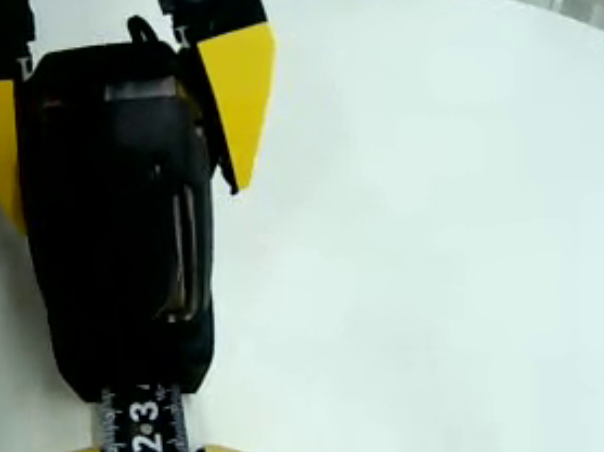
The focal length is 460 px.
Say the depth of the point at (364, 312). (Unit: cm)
16.9
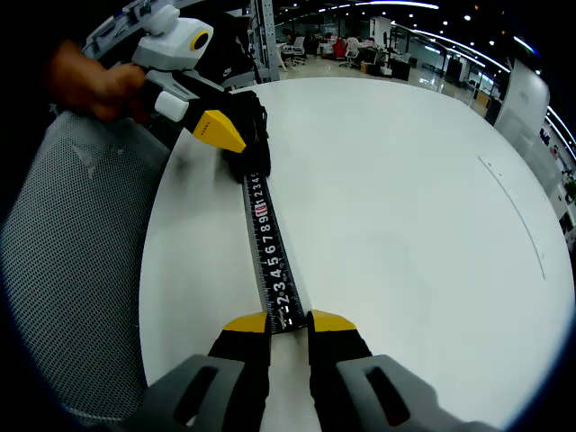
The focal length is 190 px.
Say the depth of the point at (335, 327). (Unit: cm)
8.5
